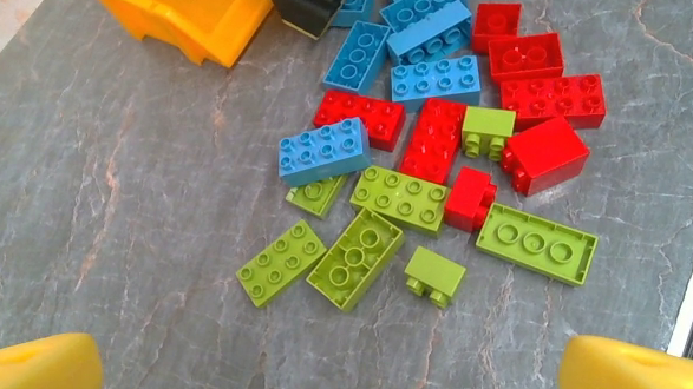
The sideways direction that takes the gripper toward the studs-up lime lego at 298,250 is left.
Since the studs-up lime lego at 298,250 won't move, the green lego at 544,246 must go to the left in the image to meet it.
